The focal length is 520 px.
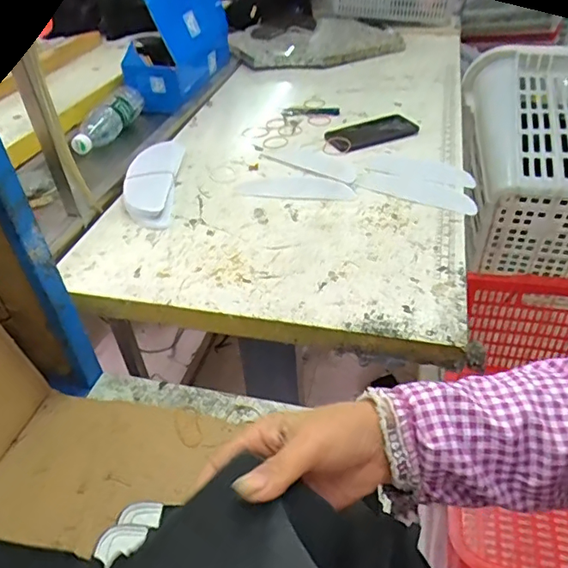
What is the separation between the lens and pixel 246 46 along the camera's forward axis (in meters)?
1.401

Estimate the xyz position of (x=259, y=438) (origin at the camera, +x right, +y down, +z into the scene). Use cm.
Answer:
(-1.6, 10.2, 34.2)

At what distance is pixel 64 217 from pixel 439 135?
27.08 inches

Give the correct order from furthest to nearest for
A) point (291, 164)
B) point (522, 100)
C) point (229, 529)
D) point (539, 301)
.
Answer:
point (522, 100) → point (539, 301) → point (291, 164) → point (229, 529)

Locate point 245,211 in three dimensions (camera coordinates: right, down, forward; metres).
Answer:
(-0.059, -0.113, 0.809)

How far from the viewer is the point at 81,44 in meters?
1.405

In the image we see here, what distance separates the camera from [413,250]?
0.718m

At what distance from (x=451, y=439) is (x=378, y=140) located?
2.352 ft

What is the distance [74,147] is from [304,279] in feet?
1.908

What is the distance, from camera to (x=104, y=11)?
1.428 meters

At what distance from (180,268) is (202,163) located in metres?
0.311

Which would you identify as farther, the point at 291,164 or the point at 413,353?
the point at 291,164

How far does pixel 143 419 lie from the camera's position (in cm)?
59.5

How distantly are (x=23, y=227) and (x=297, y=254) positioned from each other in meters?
0.340

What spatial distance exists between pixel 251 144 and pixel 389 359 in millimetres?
568

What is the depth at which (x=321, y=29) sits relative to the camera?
1583 millimetres

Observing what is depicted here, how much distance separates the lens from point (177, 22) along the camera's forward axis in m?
1.143

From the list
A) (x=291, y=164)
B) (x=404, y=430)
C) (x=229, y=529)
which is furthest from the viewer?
(x=291, y=164)

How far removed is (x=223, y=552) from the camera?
0.932 feet

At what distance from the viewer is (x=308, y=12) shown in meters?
1.645

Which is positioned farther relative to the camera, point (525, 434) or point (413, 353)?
point (413, 353)

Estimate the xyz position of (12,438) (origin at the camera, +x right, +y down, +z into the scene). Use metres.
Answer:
(-0.301, 0.171, 0.576)

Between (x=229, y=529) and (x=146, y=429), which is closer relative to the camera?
(x=229, y=529)
